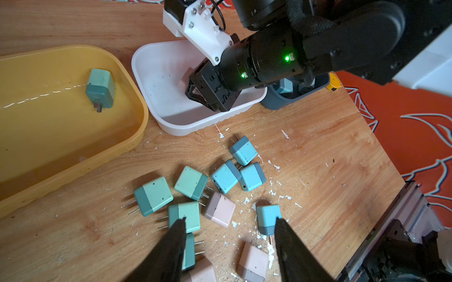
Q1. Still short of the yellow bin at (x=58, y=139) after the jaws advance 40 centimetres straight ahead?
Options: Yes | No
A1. No

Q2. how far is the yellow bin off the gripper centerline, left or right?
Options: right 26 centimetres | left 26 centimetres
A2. left 26 centimetres

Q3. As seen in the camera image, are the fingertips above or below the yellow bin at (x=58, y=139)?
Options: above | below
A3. below

